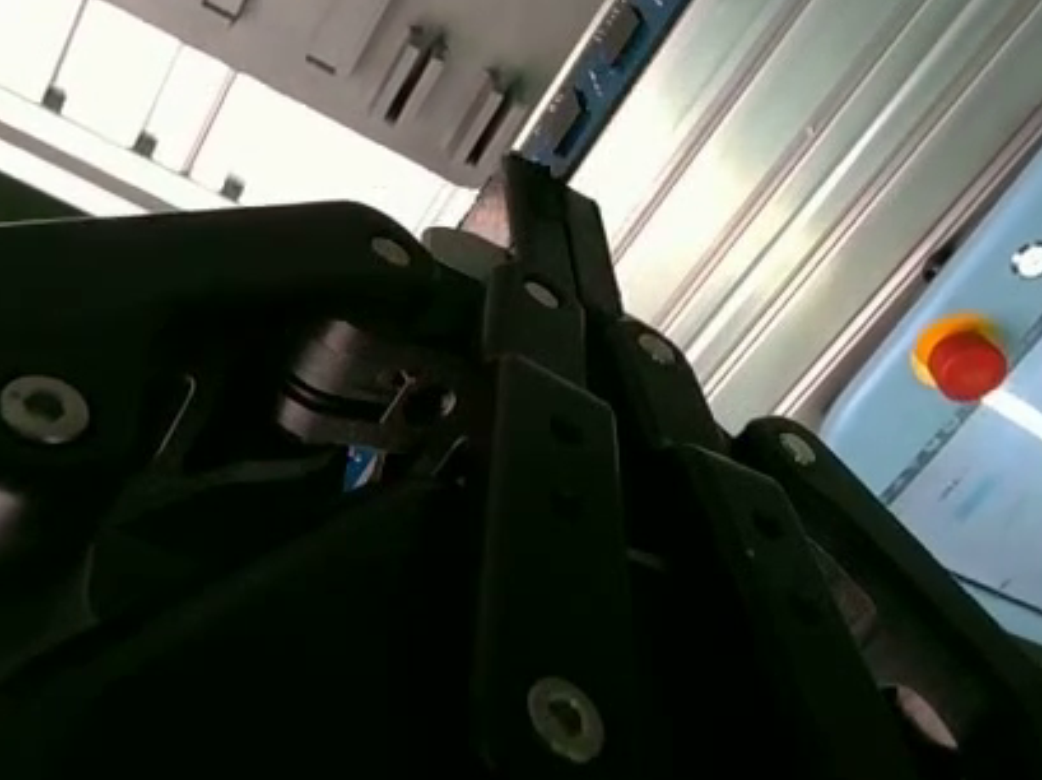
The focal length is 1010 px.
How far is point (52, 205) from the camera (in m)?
1.299
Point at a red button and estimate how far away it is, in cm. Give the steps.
Pixel: (964, 360)
Edges: (936, 384), (997, 347)
Size in the image = √((997 − 936)² + (384 − 347)²) = 71 px
Physical size ≈ 2.8 cm
Depth = focal length × physical size / size in the image = 1010 × 2.8 / 71 = 39.8 cm
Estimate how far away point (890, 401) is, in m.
0.446
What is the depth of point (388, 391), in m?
0.110
